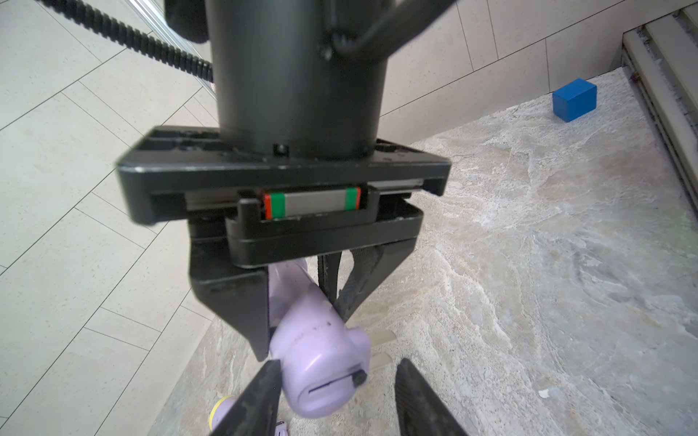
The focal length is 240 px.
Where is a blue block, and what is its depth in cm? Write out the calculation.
Position in the image: (575, 97)
Edge pixels: (567, 84), (583, 114)
Apparent size = sqrt((583 - 567)^2 + (114 - 84)^2) = 34 px
Physical size: about 4.0 cm
Depth = focal length * physical size / apparent size = 240 * 4.0 / 34 = 28.2 cm
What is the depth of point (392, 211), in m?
0.10
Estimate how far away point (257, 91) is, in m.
0.07
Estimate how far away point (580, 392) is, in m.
0.18
